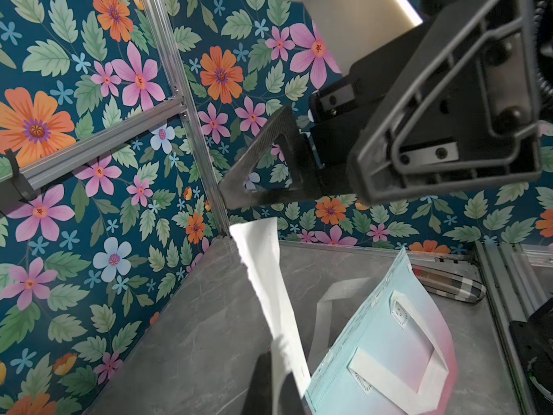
The front-to-back separation from the spot at pixel [44, 386] back to the spot at pixel [141, 235] is eighteen centimetres.
The distance from the camera to the spot at pixel [12, 71] is forty-two centimetres.
By my estimate, the spot at pixel [155, 327] is sixty-five centimetres from the camera.
The spot at pixel [99, 85] has a depth from the camera of fifty-five centimetres.
The camera is separated from the spot at pixel [483, 296] by fifty-six centimetres.
The spot at pixel [200, 80] lies at roughly seventy-two centimetres from the camera.
The estimated distance from the spot at pixel [12, 71] to the spot at pixel [99, 85] is fourteen centimetres.
The real-world distance between the spot at pixel [483, 296] and the spot at pixel [44, 386] is approximately eighty-six centimetres.
